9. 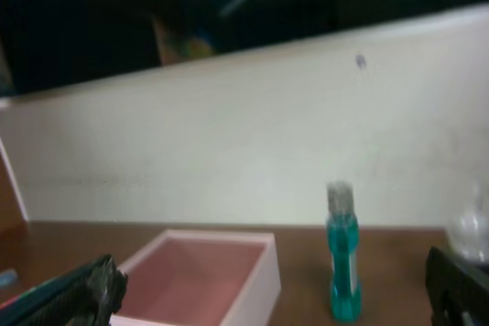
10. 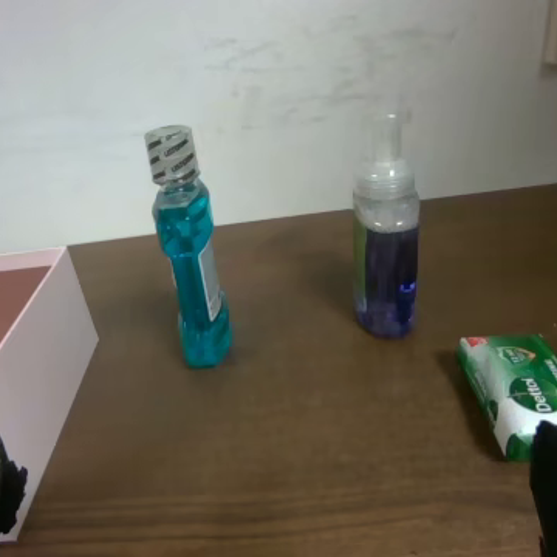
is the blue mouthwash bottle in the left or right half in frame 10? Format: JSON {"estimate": "left"}
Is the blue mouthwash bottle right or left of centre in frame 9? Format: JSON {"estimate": "right"}
